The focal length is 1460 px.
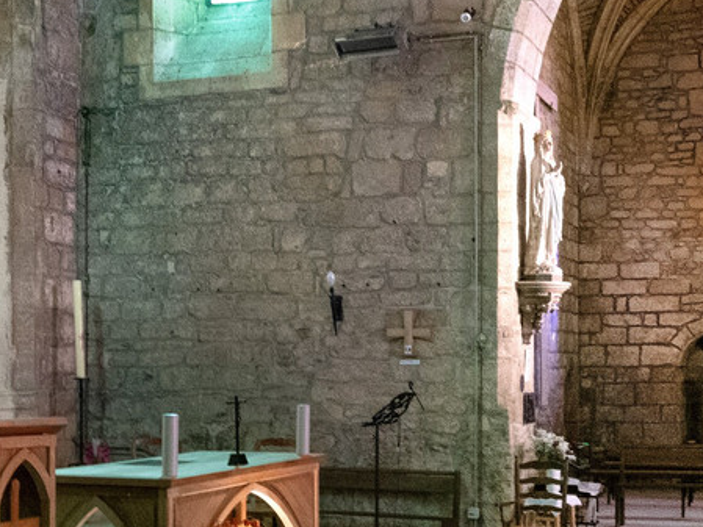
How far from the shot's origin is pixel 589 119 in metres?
15.4

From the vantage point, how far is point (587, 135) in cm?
1540

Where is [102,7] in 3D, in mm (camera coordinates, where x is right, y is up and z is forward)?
(-1724, 1784, 9941)

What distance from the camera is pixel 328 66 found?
30.8ft

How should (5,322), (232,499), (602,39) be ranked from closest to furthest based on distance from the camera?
1. (232,499)
2. (5,322)
3. (602,39)

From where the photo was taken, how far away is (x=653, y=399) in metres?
15.1

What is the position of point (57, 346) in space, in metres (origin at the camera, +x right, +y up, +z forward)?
(-1.95, -0.55, 9.54)

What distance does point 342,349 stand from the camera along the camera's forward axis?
367 inches

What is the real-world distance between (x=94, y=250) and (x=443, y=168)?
8.31 ft

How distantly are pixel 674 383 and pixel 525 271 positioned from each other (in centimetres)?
621

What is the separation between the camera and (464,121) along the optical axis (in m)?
9.08

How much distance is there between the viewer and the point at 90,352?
9.98m

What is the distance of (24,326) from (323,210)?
2049 mm

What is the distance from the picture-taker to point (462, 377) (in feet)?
29.6

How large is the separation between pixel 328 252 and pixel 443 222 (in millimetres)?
786

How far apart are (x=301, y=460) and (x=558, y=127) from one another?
8.06 m

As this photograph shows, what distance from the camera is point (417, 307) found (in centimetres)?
913

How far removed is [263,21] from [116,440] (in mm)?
3060

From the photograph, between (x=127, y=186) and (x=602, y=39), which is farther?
(x=602, y=39)

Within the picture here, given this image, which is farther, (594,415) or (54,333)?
(594,415)

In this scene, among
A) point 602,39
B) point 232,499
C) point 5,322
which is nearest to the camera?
point 232,499

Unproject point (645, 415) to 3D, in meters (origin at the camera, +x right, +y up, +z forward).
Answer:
(2.92, -1.51, 15.08)

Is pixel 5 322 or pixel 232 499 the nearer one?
pixel 232 499
